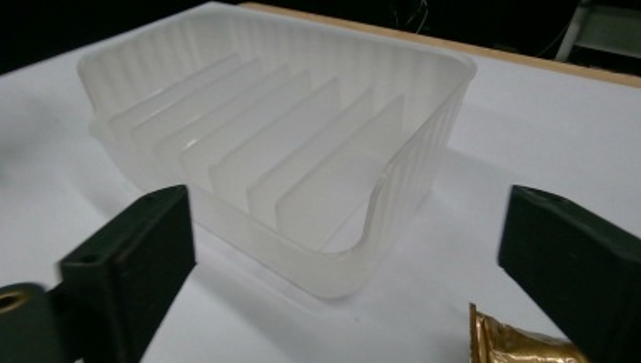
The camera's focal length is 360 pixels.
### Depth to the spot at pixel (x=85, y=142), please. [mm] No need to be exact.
327 mm.

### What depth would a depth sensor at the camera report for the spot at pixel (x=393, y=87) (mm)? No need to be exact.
246 mm, roughly.

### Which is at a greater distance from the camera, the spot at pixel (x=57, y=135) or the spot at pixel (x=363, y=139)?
Farther: the spot at pixel (x=57, y=135)

